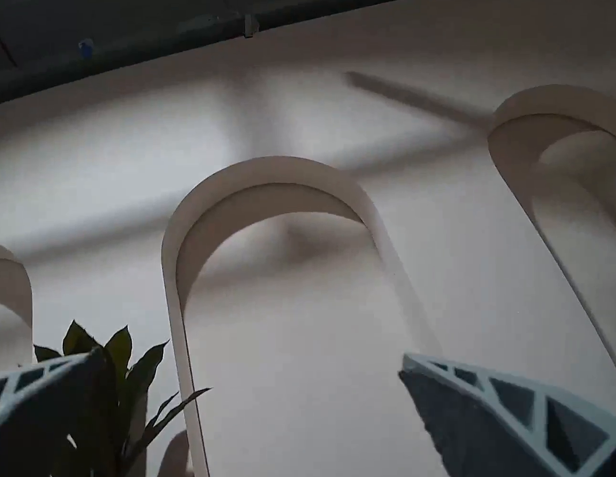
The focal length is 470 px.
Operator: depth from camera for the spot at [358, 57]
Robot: about 214.5 centimetres
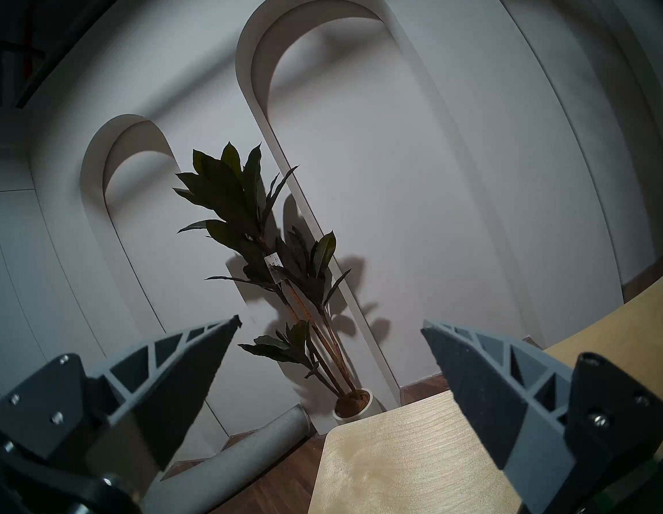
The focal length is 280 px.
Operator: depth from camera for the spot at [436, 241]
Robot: about 143.1 centimetres
